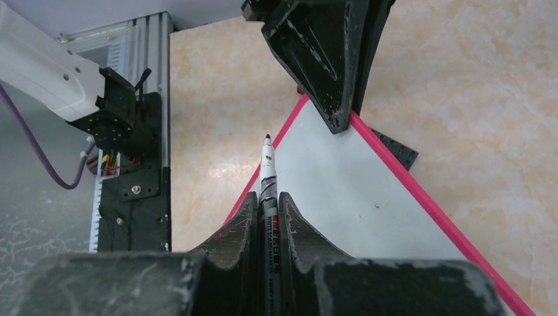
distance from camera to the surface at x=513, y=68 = 44.4 centimetres
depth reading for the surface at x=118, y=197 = 45.6 centimetres
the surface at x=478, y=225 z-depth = 37.1 centimetres
